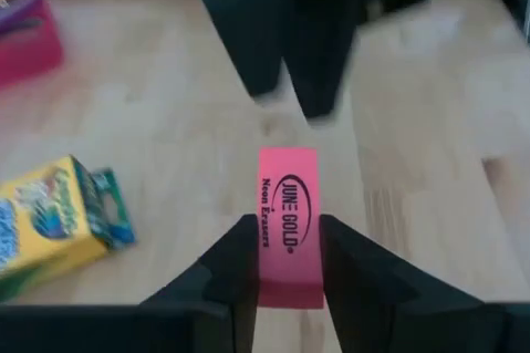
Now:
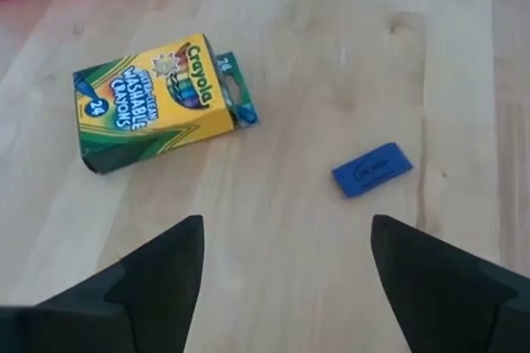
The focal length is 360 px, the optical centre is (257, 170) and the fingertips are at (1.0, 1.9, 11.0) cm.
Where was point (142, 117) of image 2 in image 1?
out of view
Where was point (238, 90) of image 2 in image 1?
[116, 208]
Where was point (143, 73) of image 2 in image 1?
[5, 204]
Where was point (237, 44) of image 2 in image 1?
[116, 159]
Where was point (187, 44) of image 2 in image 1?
[55, 169]
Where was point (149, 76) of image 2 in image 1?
[13, 207]
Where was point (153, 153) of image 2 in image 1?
[12, 294]
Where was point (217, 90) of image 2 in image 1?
[82, 216]
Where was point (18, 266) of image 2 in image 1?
out of view
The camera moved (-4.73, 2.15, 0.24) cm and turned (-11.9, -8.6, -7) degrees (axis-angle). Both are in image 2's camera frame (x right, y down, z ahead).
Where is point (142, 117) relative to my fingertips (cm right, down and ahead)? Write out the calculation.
Same point in image 1: out of view, so can't triangulate
Depth by eye ≈ 23.2 cm
Right of the camera = (x − centre x) × depth / focal length = (142 − 257) × 23.2 / 360 = -7.4 cm
Down from the camera = (y − centre y) × depth / focal length = (117 − 170) × 23.2 / 360 = -3.4 cm
From the fingertips = (right, down, depth) − fingertips = (-7.4, -3.4, 23.2) − (1.0, 1.9, 11.0) = (-8.4, -5.3, 12.2) cm
Is that point where the fingertips would close? no
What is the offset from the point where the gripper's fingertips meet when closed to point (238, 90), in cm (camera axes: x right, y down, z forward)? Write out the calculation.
Same point in image 1: (116, 208)
Lens distortion: small
Corrected for the turn = (116, 208) rotated by (11.9, 8.6, 7) degrees = (176, 119)
Disparity in x = 176 − 238 = -62 px
Pixels from centre = 176 − 257 = -81 px
Depth = (focal length × move right − pixels from centre × move ahead) / disparity = (360 × (-4.73) − (-81) × 0.24) / (-62) = (-1702.8 − (-19.44)) / (-62) = -1683.36 / (-62) = 27.2 cm
Right of the camera = (x − centre x) × depth / focal length = (238 − 257) × 27.2 / 360 = -1.4 cm
Down from the camera = (y − centre y) × depth / focal length = (90 − 170) × 27.2 / 360 = -6.0 cm
From the fingertips = (right, down, depth) − fingertips = (-1.4, -6.0, 27.2) − (1.0, 1.9, 11.0) = (-2.4, -7.9, 16.2) cm
Is that point where the fingertips would close? no
